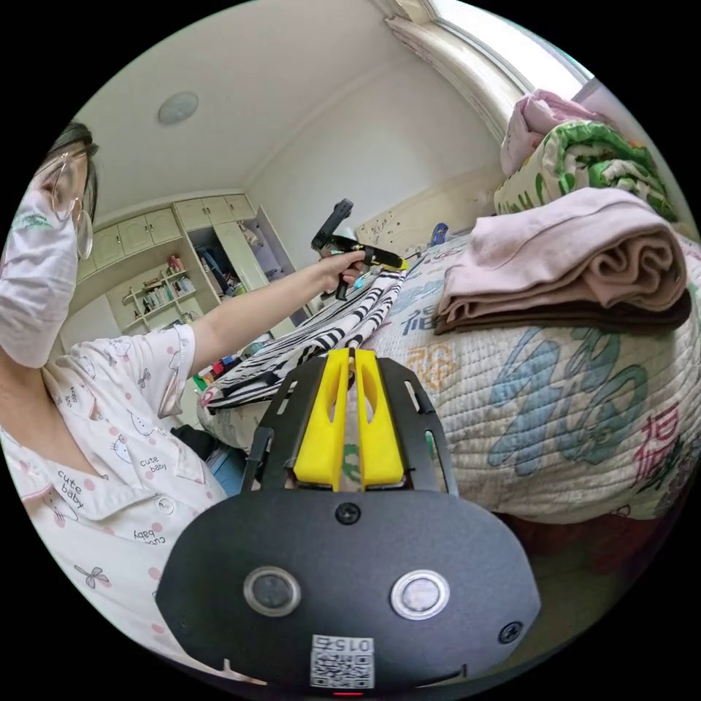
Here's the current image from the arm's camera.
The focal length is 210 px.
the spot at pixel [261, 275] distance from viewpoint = 103 inches.
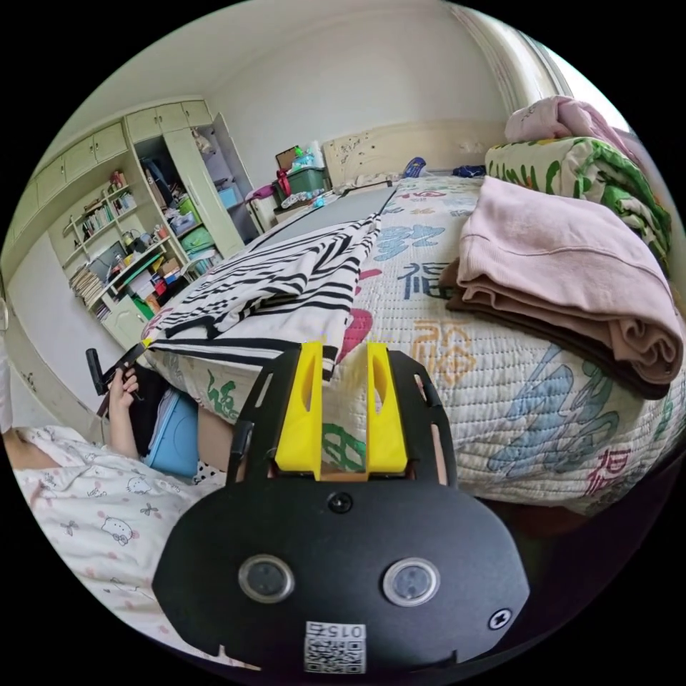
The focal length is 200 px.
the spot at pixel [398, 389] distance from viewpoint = 3 inches.
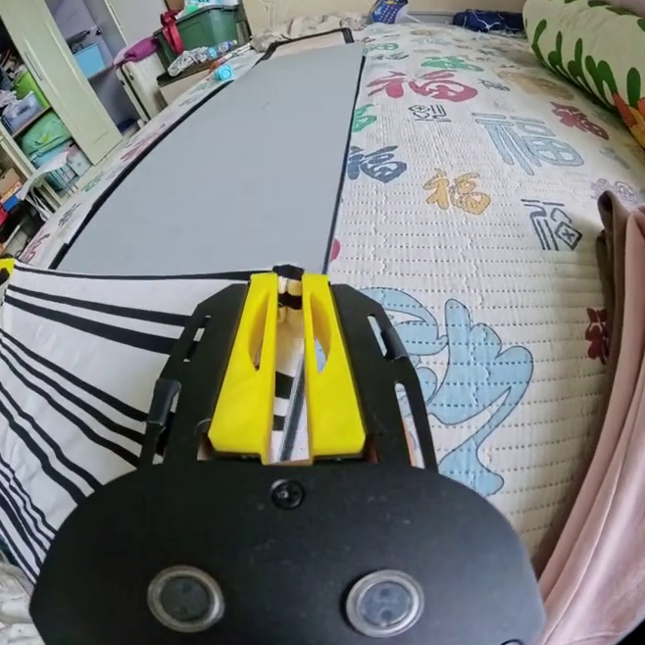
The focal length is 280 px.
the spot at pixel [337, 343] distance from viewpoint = 3 inches.
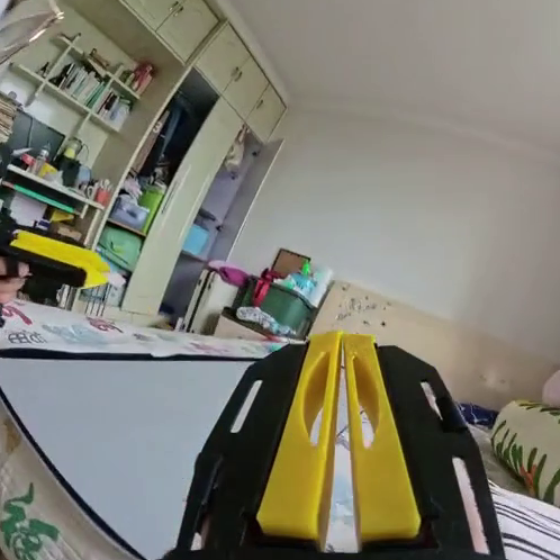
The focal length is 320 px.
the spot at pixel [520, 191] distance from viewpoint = 84 inches.
